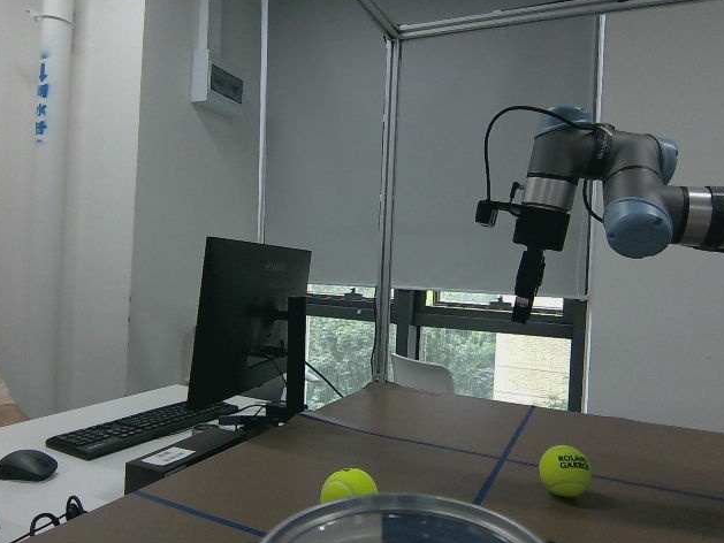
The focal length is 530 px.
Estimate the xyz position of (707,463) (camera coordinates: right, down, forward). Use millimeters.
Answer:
(584, 325, 900)

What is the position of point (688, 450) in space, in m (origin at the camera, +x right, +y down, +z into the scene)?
(0.592, 0.324, 0.963)

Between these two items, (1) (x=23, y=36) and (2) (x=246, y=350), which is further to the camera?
(1) (x=23, y=36)

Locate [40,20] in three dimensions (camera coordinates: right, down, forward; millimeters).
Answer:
(-1307, -1024, 2160)

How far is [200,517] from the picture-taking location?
63.0 centimetres

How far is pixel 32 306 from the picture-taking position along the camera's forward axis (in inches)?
86.30

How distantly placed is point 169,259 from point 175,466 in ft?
5.36

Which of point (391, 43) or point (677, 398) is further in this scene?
point (677, 398)

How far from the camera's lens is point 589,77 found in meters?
2.36

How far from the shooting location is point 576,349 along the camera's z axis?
2437 millimetres

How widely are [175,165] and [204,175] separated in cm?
18.6

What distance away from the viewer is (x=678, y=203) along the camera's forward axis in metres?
0.66

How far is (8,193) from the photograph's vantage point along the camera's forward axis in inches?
89.69

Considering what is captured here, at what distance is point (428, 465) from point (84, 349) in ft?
6.22

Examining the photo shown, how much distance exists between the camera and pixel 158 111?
2.26 metres

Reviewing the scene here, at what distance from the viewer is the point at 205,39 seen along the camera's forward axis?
2450 millimetres

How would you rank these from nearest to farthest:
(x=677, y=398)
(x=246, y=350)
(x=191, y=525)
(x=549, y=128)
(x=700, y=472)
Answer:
(x=191, y=525), (x=549, y=128), (x=700, y=472), (x=246, y=350), (x=677, y=398)

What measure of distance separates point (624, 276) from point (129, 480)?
6.765 feet

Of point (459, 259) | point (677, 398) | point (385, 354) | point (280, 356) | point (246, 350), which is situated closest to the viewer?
point (246, 350)

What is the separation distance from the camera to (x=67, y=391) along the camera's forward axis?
2.27 meters

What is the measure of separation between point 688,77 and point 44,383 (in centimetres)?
293.7

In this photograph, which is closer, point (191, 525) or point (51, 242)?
point (191, 525)

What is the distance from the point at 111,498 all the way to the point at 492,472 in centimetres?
62.0
